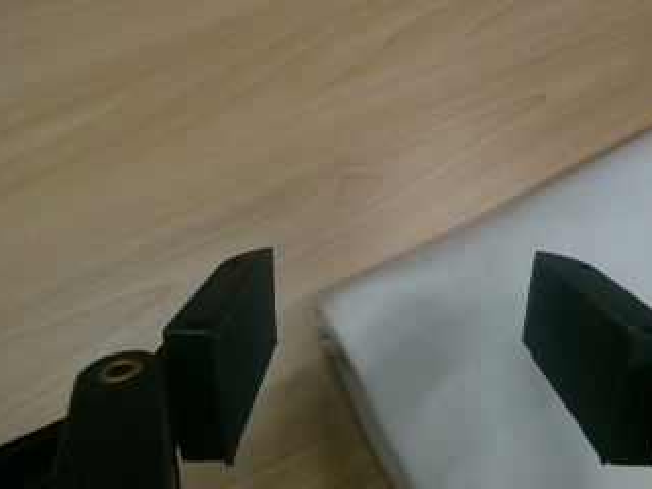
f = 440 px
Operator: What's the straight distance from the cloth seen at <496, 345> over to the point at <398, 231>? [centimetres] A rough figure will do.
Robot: approximately 6 cm
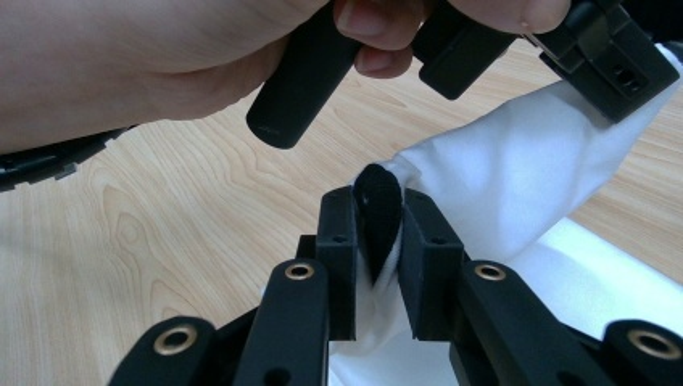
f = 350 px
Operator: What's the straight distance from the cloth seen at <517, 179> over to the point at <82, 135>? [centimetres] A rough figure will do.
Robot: approximately 14 cm
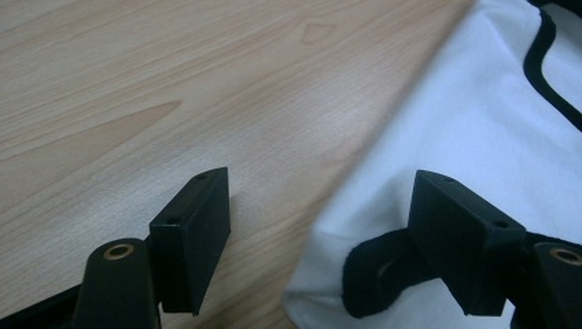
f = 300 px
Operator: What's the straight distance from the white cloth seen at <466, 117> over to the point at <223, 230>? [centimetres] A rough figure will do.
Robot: approximately 10 cm
